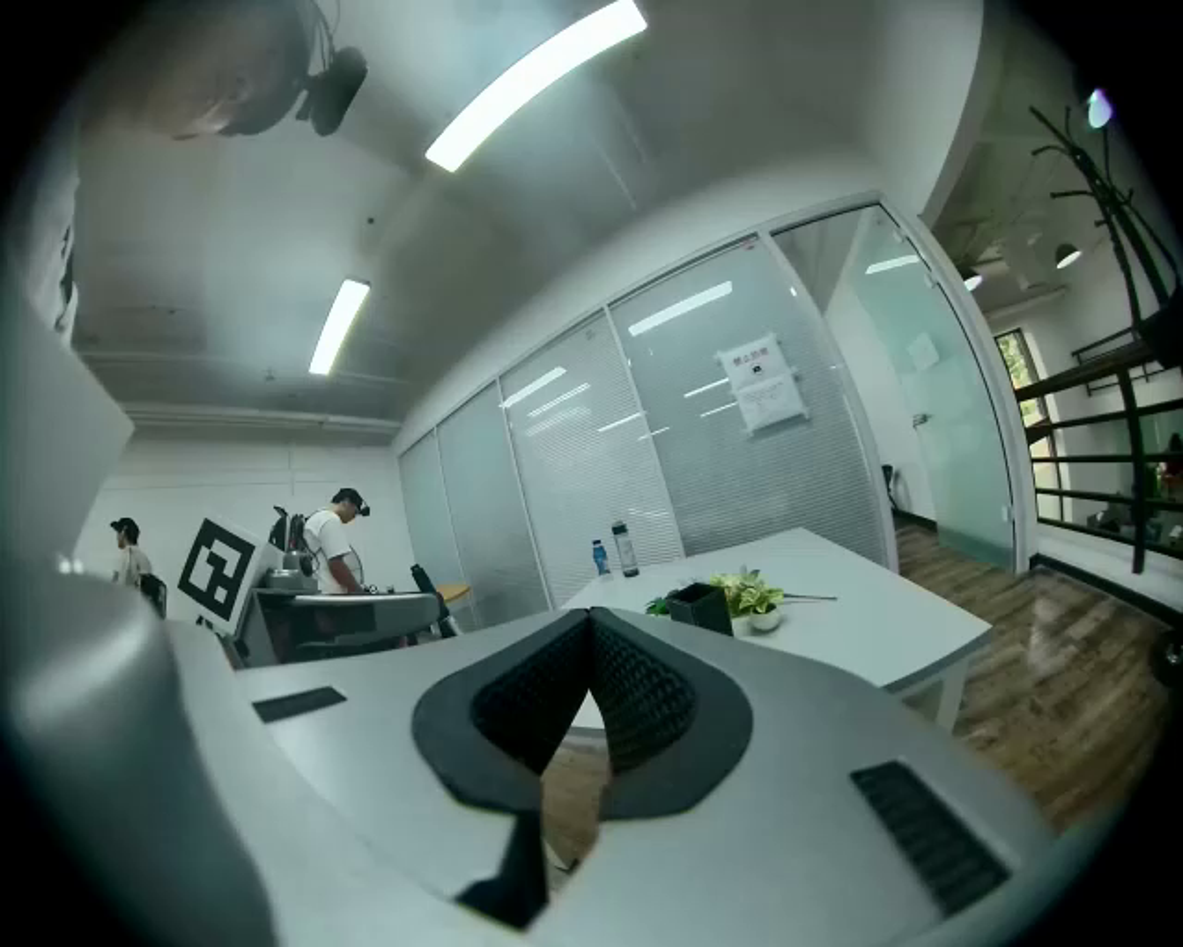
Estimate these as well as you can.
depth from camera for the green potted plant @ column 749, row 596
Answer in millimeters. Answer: The estimated depth of the green potted plant @ column 749, row 596 from the camera is 501 mm.
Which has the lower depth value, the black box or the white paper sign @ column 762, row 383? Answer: In the depth comparison of the black box and the white paper sign @ column 762, row 383, the closer one is the black box.
